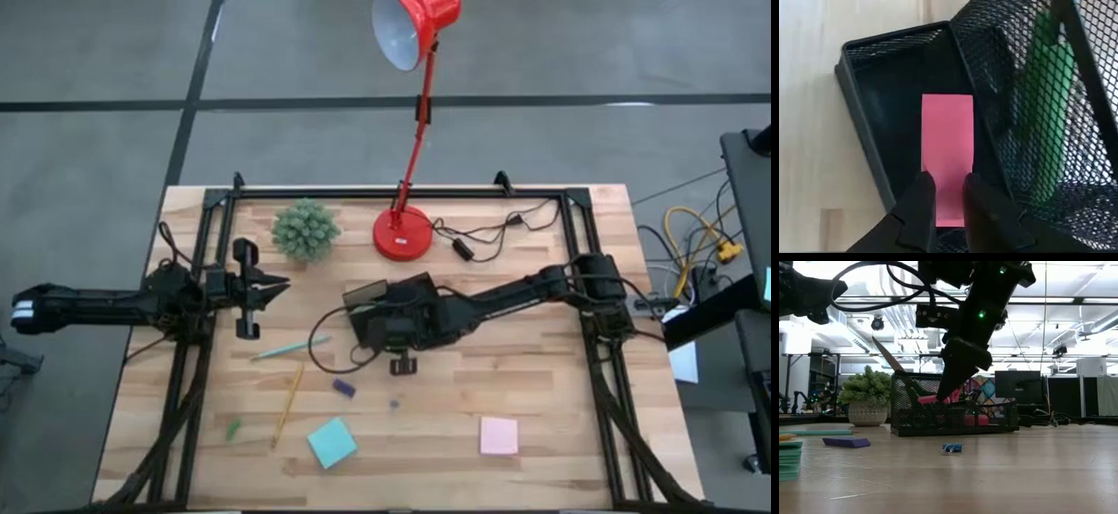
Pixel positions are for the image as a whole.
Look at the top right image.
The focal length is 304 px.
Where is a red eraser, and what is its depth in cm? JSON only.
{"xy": [947, 155], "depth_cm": 10.0}
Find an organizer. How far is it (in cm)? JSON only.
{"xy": [874, 145], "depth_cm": 13.5}
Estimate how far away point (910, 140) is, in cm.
16.2
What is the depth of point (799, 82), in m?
0.151
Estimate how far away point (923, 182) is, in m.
0.095
